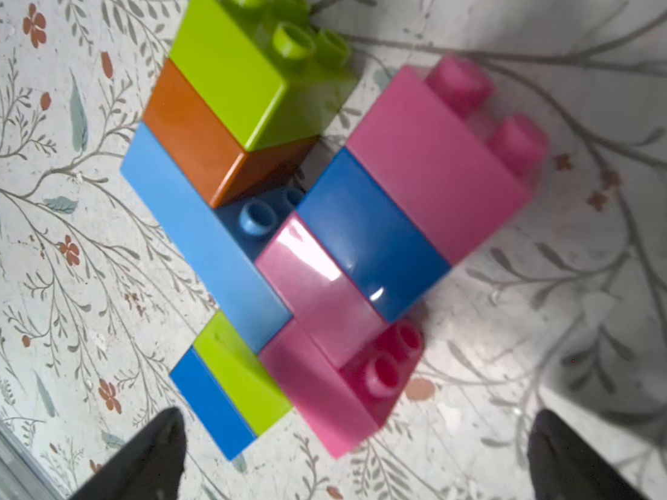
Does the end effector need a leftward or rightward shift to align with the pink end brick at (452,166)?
right

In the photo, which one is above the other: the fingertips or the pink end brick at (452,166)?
the pink end brick at (452,166)

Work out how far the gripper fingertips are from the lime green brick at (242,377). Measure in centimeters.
4 centimeters

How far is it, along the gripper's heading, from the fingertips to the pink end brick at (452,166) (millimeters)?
6 millimeters

